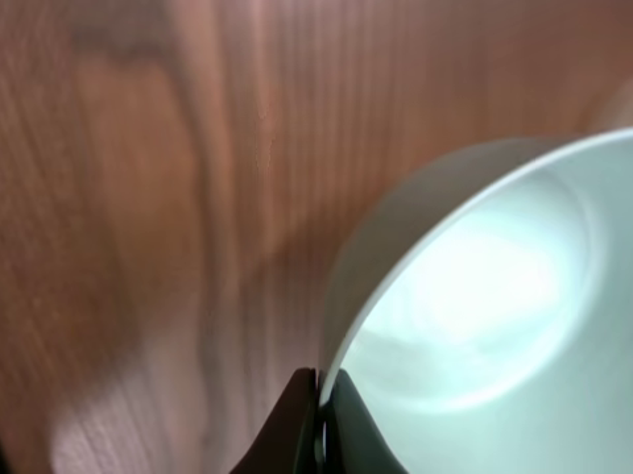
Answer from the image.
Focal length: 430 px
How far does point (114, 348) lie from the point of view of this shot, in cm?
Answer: 21cm.
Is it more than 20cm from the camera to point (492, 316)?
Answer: No.
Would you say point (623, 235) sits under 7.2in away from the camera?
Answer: Yes.
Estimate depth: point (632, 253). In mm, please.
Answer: 129mm.
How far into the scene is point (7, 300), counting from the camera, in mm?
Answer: 199mm.
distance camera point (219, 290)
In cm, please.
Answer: 21cm.
